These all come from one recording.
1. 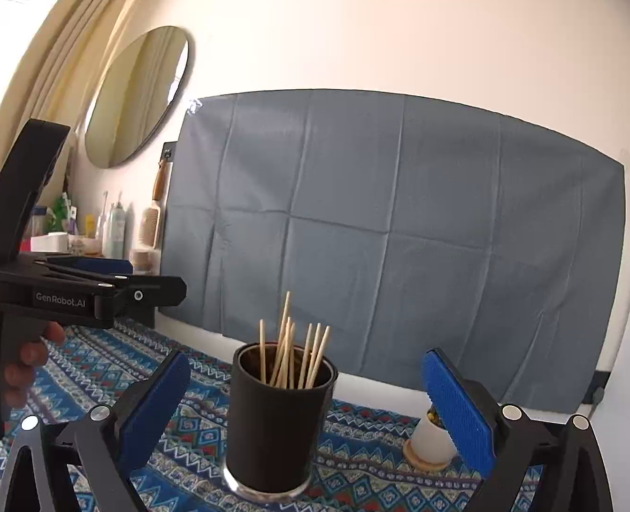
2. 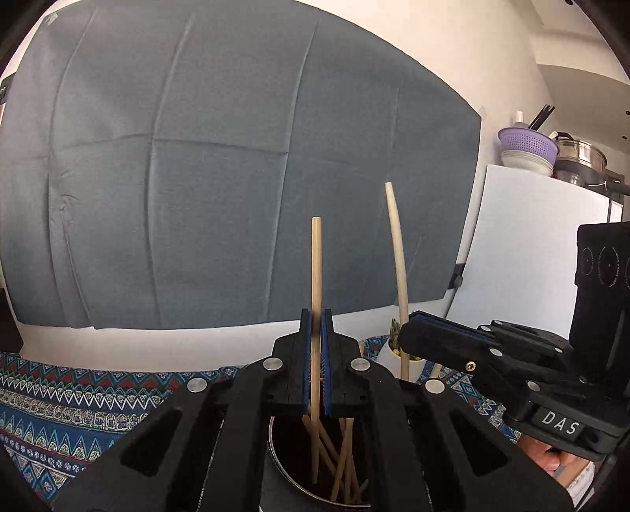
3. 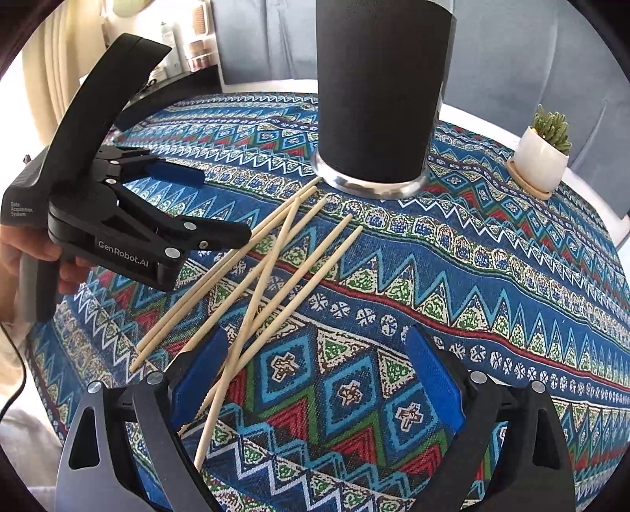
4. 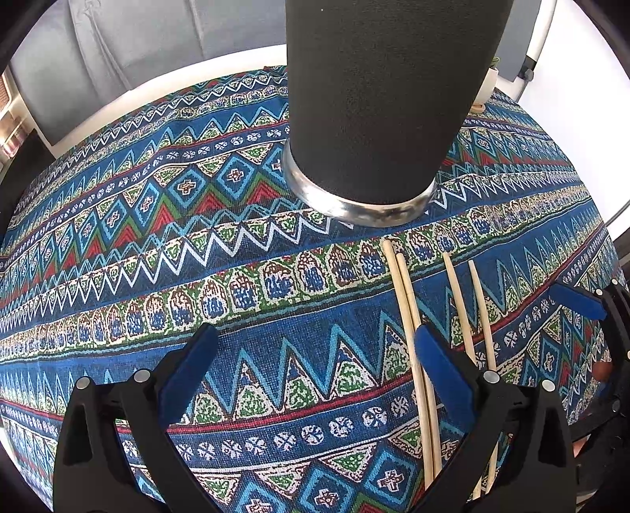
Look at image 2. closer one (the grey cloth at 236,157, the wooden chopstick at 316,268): The wooden chopstick
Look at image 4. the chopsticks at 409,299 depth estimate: 0.124 m
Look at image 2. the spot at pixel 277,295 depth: 0.428 m
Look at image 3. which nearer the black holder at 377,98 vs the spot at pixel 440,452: The spot at pixel 440,452
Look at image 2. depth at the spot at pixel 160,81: 0.219 m
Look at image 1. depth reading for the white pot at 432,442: 0.311 m
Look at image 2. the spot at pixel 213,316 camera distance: 0.387 m
